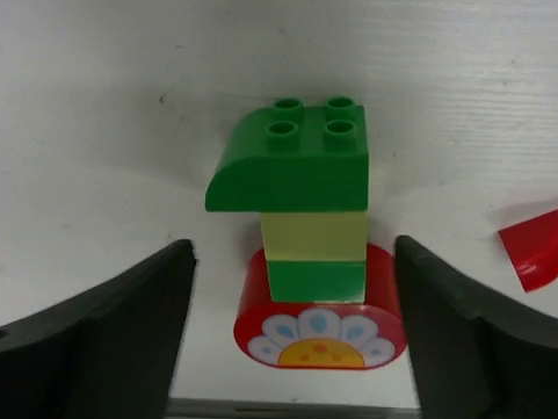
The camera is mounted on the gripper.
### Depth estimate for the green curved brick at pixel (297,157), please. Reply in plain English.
It's 11.6 cm away.

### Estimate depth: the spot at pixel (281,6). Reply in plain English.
About 12.9 cm.

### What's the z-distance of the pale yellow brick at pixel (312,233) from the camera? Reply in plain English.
Maybe 13.6 cm.

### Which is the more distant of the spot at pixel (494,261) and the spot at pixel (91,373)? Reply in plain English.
I'd go with the spot at pixel (494,261).

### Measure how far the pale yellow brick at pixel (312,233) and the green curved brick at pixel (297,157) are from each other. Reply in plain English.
About 3.0 cm, straight-line.

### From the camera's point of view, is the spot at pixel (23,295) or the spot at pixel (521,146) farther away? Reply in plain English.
The spot at pixel (23,295) lies farther out.

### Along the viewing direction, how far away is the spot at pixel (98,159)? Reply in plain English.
It's 16.8 cm away.

